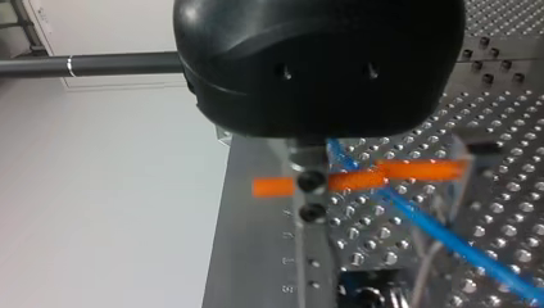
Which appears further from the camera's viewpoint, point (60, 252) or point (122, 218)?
point (122, 218)

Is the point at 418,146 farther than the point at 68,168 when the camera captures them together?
No

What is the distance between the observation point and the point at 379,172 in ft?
0.211

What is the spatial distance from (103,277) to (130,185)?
1.199 ft

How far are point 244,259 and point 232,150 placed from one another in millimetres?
114

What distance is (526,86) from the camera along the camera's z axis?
38.5cm

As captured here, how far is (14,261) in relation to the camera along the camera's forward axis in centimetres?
110.2

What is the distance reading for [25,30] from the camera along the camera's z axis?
5.719ft

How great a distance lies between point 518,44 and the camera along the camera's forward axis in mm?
456

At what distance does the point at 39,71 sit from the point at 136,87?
1349 mm

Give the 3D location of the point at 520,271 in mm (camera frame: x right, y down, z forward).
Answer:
(144, 62, 230)

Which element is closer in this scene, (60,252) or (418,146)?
(418,146)

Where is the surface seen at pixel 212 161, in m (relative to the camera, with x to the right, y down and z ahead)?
(-0.233, -0.019, 1.415)

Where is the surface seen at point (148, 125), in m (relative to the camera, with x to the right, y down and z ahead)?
(-0.528, -0.169, 1.608)

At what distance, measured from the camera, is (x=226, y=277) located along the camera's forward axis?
23.8cm

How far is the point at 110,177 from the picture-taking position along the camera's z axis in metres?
1.369

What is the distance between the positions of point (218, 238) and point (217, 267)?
2.3 centimetres

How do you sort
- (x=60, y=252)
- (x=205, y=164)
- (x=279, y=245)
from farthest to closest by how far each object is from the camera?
(x=205, y=164), (x=60, y=252), (x=279, y=245)

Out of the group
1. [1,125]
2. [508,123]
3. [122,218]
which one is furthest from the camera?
[1,125]

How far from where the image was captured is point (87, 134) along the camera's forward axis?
1.584m

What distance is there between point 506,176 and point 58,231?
123.5cm

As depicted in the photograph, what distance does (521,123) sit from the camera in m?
0.343

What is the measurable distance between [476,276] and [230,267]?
14.7 cm
